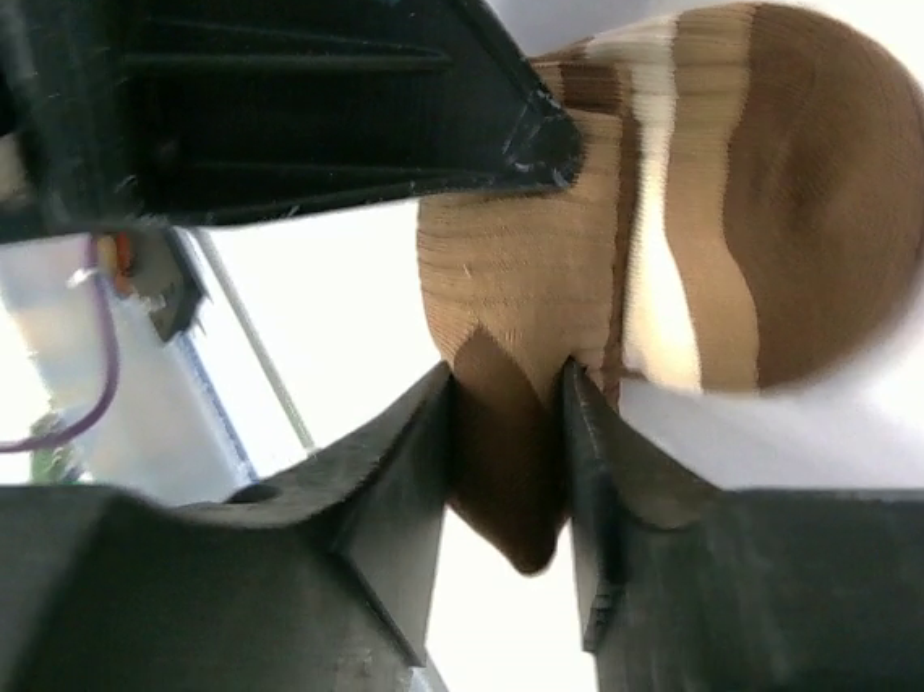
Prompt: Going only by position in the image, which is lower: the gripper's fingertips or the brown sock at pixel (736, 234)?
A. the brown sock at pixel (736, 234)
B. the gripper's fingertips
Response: B

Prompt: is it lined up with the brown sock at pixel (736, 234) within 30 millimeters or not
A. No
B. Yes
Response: A

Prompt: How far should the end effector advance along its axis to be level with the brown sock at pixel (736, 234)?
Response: 0.4 inches

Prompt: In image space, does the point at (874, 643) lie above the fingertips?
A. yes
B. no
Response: B

